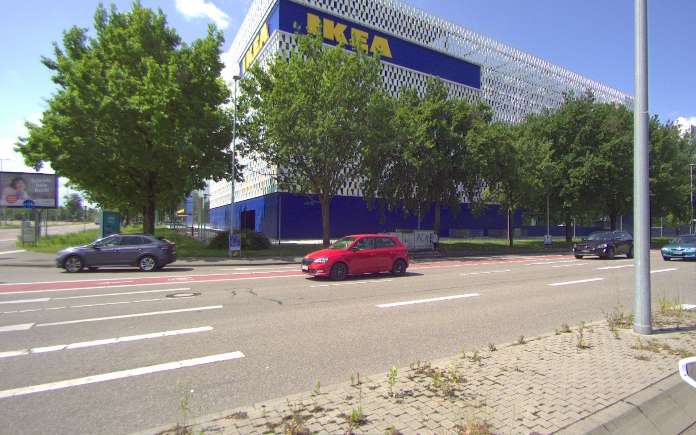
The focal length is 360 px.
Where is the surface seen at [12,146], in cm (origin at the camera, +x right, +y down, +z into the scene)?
(-1899, -395, 2006)

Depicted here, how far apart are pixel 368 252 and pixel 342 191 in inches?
1158

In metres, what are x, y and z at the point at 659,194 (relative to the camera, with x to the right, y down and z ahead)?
(36.70, -2.98, 42.40)

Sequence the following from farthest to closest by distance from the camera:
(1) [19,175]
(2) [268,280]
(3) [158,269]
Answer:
(1) [19,175]
(3) [158,269]
(2) [268,280]

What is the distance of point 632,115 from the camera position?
457cm

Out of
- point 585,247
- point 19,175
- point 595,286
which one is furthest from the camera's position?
point 19,175

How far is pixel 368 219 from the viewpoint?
141 feet

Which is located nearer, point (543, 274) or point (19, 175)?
point (543, 274)

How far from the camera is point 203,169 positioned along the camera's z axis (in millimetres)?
21291

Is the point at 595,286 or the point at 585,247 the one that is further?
the point at 585,247

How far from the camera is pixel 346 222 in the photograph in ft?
136

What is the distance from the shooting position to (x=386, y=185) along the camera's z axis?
24.7 meters

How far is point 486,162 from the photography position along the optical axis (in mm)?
26218

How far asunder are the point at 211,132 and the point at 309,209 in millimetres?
17948

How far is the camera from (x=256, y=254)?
67.0ft

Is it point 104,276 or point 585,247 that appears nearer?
point 104,276

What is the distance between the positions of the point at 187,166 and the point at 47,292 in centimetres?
1816

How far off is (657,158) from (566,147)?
15.8 metres

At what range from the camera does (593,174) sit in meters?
34.6

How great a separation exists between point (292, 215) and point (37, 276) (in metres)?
27.0

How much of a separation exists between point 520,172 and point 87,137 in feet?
106

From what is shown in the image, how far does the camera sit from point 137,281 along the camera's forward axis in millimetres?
10397

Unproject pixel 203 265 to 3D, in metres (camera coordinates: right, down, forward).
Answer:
(-6.59, 1.96, 15.93)
